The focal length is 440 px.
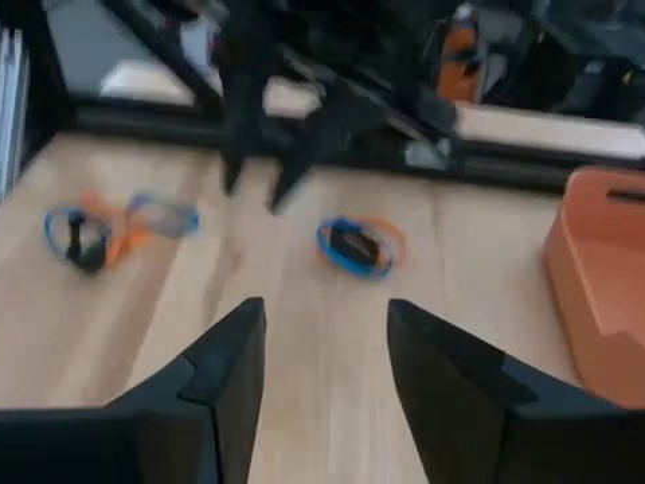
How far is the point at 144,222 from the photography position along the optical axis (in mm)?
395

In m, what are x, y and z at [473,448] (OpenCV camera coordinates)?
(0.023, 0.032, 0.069)

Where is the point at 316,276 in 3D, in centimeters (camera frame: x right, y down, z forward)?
(-0.6, 3.0, 38.0)

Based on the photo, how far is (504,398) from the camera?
64 millimetres

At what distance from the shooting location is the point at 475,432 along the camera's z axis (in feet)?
0.225

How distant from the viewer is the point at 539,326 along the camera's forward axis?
14.87 inches

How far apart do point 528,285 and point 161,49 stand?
0.406m

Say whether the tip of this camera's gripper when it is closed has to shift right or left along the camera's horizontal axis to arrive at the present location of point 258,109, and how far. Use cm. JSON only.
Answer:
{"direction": "left", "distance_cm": 3.4}

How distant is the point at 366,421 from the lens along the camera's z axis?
29.7 centimetres

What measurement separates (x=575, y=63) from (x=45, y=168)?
193.9 cm

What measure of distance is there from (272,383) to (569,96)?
197.3cm

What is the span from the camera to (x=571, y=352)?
1.161 feet

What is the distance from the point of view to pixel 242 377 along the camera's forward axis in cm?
8.0

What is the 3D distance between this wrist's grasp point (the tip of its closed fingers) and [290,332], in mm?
234

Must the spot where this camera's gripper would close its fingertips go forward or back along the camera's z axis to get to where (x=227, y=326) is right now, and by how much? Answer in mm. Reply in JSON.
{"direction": "back", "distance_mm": 23}

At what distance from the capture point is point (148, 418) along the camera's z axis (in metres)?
0.038

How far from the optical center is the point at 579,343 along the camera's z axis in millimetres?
336

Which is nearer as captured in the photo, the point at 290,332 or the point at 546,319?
the point at 290,332

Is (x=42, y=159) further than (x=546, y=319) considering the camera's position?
Yes

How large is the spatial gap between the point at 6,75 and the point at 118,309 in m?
0.269

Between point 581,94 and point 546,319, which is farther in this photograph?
point 581,94

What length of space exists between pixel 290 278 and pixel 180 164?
7.65 inches

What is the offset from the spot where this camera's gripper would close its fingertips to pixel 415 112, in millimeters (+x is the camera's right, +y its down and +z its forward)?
(49, -89, 130)

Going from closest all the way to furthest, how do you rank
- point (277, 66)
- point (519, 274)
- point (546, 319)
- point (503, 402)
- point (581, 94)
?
point (503, 402), point (277, 66), point (546, 319), point (519, 274), point (581, 94)

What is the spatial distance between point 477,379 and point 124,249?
14.05 inches

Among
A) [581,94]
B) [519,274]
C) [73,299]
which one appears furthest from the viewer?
[581,94]

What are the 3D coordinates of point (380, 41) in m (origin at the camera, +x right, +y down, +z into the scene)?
(0.029, -0.102, 0.224)
